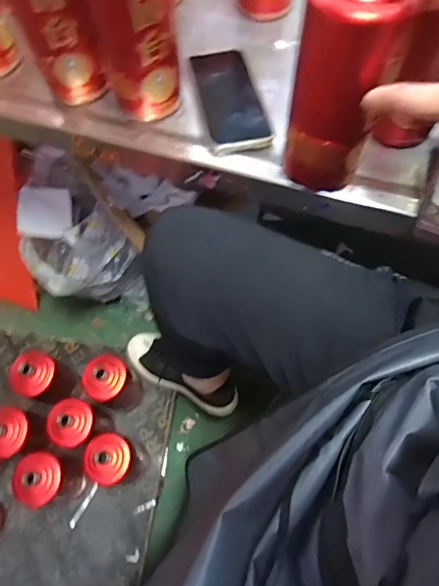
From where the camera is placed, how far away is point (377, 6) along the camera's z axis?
30.0 cm

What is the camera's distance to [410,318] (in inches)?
16.38

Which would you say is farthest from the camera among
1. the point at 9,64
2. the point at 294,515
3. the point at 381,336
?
the point at 9,64

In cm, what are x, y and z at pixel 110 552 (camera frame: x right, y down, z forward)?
(-19.8, 47.5, 79.6)

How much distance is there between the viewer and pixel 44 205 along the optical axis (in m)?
0.893

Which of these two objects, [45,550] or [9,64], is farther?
[45,550]

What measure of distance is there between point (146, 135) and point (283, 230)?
187 millimetres

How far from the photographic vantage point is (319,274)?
0.475 meters

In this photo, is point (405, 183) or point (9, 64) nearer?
point (405, 183)

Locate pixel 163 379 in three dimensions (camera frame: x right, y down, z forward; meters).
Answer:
(-0.114, 0.176, 0.890)

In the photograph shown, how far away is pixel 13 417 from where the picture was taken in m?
0.743

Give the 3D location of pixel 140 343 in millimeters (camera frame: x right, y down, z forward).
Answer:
(-164, 105, 912)

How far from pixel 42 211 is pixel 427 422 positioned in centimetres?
82.4

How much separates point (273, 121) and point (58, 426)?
57.9cm

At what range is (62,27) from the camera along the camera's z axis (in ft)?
1.408

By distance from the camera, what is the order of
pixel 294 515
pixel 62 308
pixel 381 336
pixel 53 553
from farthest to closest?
pixel 62 308, pixel 53 553, pixel 381 336, pixel 294 515

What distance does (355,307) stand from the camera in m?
0.461

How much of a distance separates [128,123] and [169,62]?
85 millimetres

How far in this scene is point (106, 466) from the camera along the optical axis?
707 mm

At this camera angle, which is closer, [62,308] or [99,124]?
[99,124]

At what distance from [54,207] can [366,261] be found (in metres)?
0.647

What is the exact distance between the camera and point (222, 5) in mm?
582

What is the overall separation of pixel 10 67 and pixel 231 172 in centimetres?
30.6
